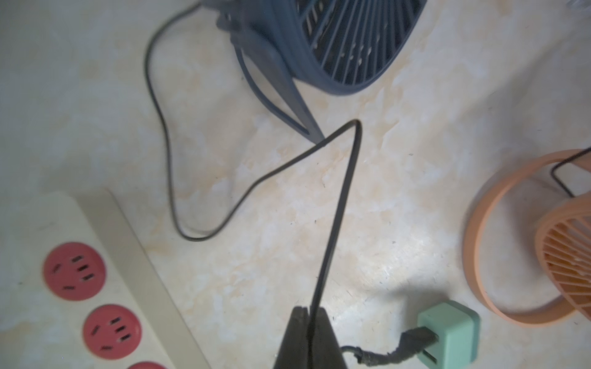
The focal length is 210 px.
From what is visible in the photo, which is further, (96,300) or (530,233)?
(530,233)

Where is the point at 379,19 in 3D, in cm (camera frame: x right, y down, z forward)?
(3.7, -7.9, 9.9)

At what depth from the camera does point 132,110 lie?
151 mm

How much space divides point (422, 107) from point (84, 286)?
273mm

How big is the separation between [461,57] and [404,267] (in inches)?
6.67

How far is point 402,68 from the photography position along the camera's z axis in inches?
6.46

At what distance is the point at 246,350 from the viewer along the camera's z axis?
6.99 inches

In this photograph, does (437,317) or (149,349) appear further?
(437,317)

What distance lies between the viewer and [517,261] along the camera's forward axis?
0.625 ft

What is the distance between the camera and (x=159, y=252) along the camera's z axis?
0.164m

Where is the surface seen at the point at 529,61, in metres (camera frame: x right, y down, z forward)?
(0.188, -0.105, 0.172)

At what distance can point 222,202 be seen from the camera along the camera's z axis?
0.164 meters

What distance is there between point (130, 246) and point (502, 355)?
346 millimetres

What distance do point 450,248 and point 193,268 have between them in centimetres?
22.0

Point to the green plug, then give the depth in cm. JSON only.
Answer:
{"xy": [447, 332], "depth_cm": 15.8}

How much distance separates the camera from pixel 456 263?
0.609ft

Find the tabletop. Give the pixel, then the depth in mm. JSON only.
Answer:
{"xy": [383, 192], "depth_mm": 173}

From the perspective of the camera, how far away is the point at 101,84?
0.148 meters

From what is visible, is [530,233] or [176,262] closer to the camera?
[176,262]
